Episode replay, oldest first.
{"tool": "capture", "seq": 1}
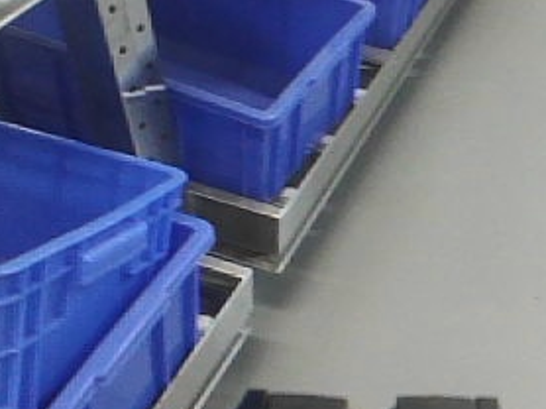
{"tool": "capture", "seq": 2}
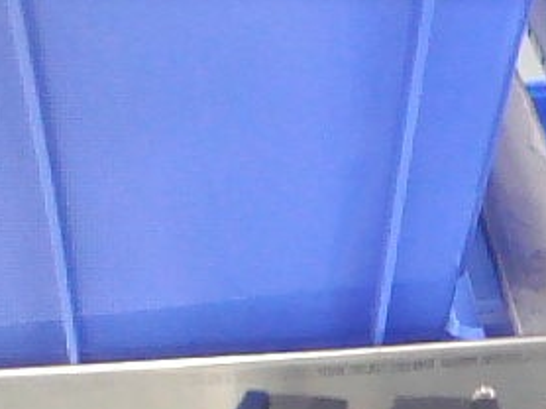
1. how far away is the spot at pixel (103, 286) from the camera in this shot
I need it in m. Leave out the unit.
0.30
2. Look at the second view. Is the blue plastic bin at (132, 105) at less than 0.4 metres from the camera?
yep
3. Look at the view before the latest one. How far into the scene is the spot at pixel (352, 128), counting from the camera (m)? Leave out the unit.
1.57
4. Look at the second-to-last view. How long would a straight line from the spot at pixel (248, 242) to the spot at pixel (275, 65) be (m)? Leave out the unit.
0.40
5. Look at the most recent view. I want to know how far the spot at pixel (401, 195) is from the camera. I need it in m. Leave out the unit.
0.29
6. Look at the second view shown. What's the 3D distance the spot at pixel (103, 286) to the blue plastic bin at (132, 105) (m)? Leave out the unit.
0.07
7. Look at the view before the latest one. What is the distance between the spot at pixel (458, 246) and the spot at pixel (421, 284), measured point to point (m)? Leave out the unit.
0.11
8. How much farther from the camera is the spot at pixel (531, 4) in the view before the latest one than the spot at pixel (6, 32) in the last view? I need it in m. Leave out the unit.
2.10
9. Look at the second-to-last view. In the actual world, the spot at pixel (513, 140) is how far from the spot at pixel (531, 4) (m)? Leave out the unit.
0.63
